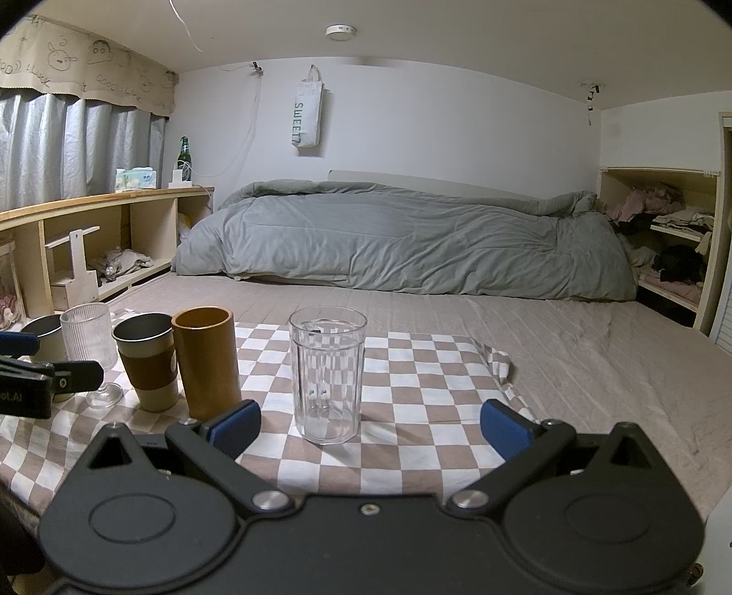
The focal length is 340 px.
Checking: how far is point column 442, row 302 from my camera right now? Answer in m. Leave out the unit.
1.081
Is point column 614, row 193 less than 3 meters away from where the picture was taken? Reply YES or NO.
YES
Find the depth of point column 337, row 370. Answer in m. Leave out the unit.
0.312
